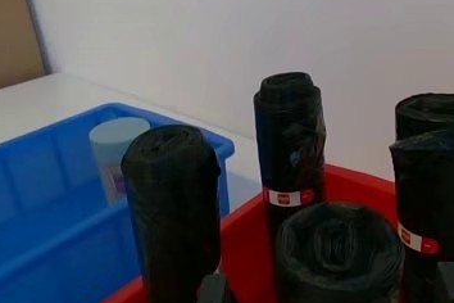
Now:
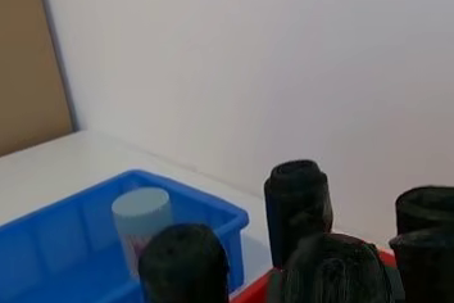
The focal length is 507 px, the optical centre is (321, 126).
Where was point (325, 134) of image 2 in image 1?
[312, 65]
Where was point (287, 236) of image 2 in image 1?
[279, 149]
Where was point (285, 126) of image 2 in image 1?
[270, 58]
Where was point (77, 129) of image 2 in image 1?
[49, 72]
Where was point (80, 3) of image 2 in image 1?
out of view
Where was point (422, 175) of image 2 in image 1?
hidden
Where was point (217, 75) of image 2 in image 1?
[198, 6]
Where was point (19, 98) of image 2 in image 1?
out of view
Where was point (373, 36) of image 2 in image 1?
out of view
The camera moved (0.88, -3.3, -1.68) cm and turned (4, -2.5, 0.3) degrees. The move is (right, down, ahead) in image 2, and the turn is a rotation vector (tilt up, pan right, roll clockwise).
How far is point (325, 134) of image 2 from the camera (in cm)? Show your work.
In image 1: (312, 65)
Lens distortion: small
Without the rotation = (312, 65) rotated by (-4, 2.5, -0.3) degrees = (334, 101)
Parallax in y = 101 − 134 = -33 px
Pixels from centre = 101 − 126 = -25 px
Depth = (focal length × move down − pixels from centre × move ahead) ÷ parallax = (507 × (-3.3) − (-25) × (-1.68)) ÷ (-33) = (-1673.1 − 42) ÷ (-33) = -1715.1 ÷ (-33) = 52.0 cm
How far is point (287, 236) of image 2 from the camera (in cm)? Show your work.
In image 1: (279, 149)
Lens distortion: small
Without the rotation = (279, 149) rotated by (-4, 2.5, -0.3) degrees = (301, 185)
Parallax in y = 185 − 236 = -51 px
Pixels from centre = 185 − 126 = 59 px
Depth = (focal length × move down − pixels from centre × move ahead) ÷ parallax = (507 × (-3.3) − 59 × (-1.68)) ÷ (-51) = (-1673.1 − (-99.12)) ÷ (-51) = -1573.98 ÷ (-51) = 30.9 cm
